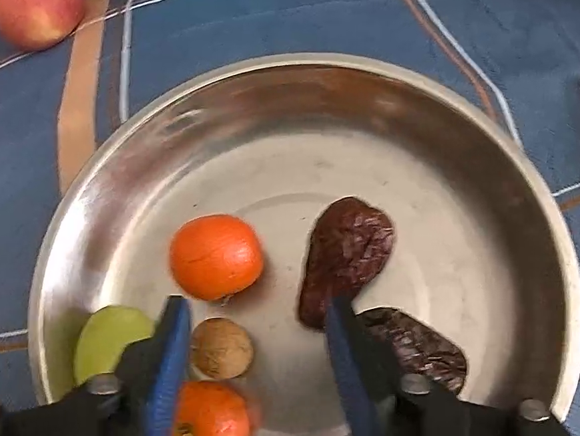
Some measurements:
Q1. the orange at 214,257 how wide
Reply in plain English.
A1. Around 37mm, I'd say.

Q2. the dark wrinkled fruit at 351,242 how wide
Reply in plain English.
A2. Around 27mm, I'd say.

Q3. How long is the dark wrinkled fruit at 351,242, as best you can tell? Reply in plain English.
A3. Estimated 53mm.

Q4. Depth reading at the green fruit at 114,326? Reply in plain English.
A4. Roughly 150mm.

